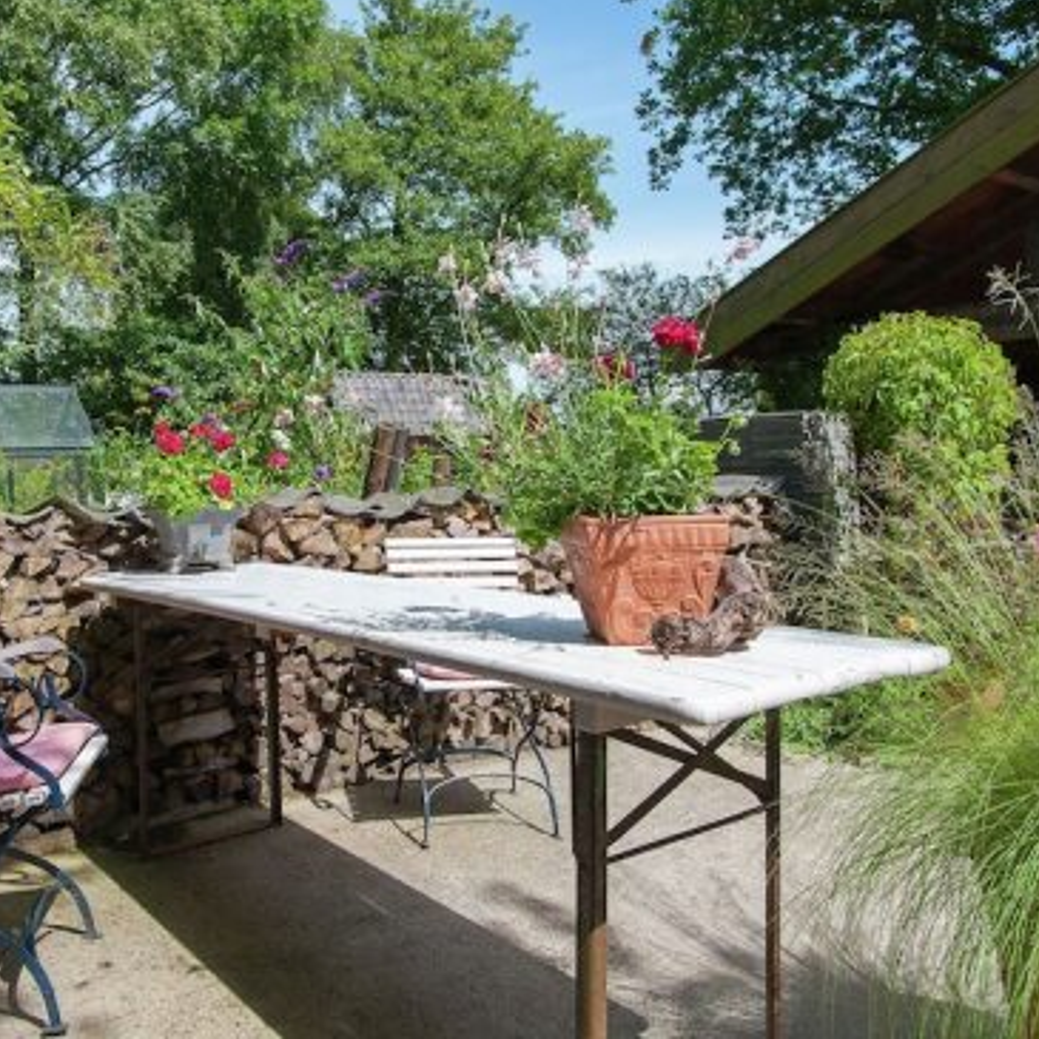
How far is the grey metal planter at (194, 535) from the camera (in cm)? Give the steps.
Edge pixels: (149, 516), (239, 516)
Physical size ≈ 28.4 cm
Size in the image = 239 - 149 = 90 px
Focal length ≈ 1040 px
Distance = focal length * physical size / size in the image = 1040 * 28.4 / 90 = 328.2 cm
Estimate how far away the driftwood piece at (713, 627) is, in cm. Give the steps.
Edge pixels: (660, 654), (758, 568)
Physical size ≈ 21.4 cm
Size in the image = sqrt((758 - 660)^2 + (654 - 568)^2) = 130 px
Distance = focal length * physical size / size in the image = 1040 * 21.4 / 130 = 171.2 cm
